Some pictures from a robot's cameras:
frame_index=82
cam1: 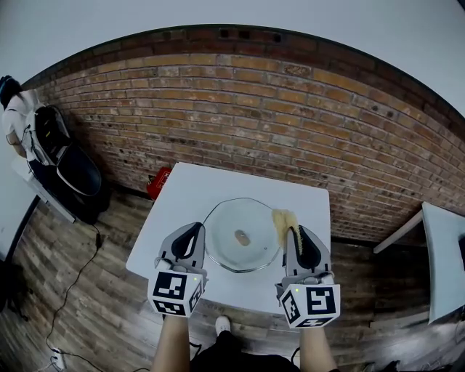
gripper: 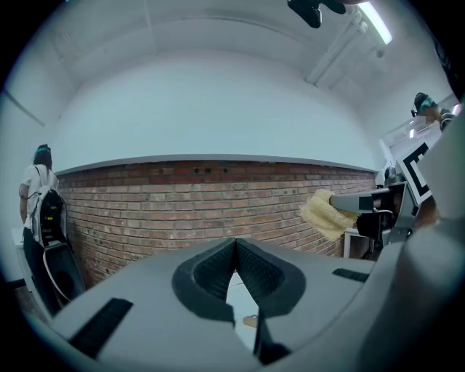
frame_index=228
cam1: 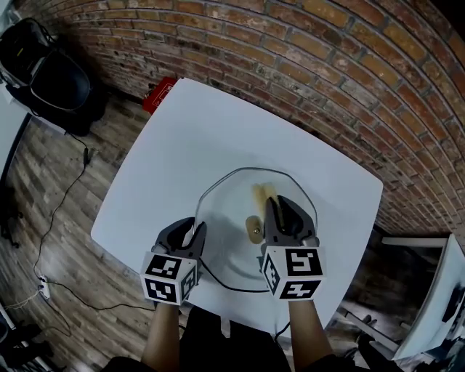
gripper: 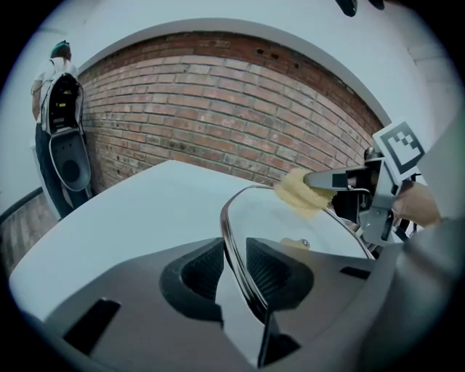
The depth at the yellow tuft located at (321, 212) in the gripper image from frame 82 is 166 millimetres.
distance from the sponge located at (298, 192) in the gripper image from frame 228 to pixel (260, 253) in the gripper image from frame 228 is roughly 145 millimetres
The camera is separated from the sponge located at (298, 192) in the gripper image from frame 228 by 182 millimetres.
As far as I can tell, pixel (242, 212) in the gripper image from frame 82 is 694 millimetres from the camera.
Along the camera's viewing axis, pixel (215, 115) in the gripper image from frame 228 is 464 millimetres out.
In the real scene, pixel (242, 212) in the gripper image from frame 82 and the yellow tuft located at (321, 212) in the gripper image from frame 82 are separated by 552 millimetres, point to point.
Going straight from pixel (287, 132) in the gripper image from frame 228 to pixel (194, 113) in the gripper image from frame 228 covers 461 millimetres.
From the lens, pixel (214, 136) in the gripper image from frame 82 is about 608 millimetres away.
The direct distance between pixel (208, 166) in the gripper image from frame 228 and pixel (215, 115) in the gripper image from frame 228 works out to 252 millimetres.
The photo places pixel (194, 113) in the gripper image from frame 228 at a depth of 460 millimetres.
